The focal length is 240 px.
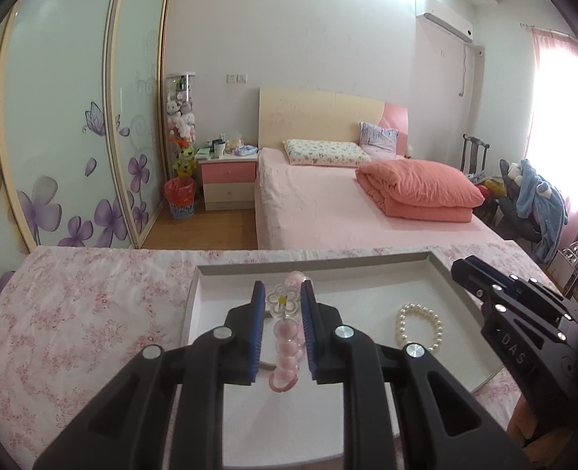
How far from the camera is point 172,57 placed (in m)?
1.405

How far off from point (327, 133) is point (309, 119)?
211 millimetres

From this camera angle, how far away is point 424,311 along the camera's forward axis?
242mm

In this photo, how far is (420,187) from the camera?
1.021 m

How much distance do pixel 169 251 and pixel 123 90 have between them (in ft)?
4.685

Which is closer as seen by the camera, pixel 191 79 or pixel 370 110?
pixel 191 79

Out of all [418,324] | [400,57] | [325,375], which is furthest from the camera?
[400,57]

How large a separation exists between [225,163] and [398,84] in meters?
1.879

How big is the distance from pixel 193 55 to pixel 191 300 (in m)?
2.147

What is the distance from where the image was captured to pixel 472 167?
1.903m

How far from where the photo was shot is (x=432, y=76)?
5.791 ft

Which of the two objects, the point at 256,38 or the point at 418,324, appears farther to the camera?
the point at 256,38

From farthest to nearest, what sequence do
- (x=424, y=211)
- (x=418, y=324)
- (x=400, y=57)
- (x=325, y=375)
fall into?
(x=400, y=57)
(x=424, y=211)
(x=418, y=324)
(x=325, y=375)

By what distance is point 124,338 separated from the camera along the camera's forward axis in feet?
0.609

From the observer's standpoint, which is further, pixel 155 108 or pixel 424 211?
pixel 155 108

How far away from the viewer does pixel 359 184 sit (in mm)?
1457

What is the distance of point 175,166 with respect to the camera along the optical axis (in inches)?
70.55

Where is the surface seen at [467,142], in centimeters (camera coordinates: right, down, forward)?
(193.2, -98.4, 183.1)

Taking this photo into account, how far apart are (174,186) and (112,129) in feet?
2.608

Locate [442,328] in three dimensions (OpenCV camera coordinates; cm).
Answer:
(18.1, 11.1, 21.7)

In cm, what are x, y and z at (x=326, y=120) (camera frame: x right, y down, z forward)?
(34.4, -102.1, 189.9)

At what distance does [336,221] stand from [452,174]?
810 millimetres

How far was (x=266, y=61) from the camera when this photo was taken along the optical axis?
160.1 centimetres
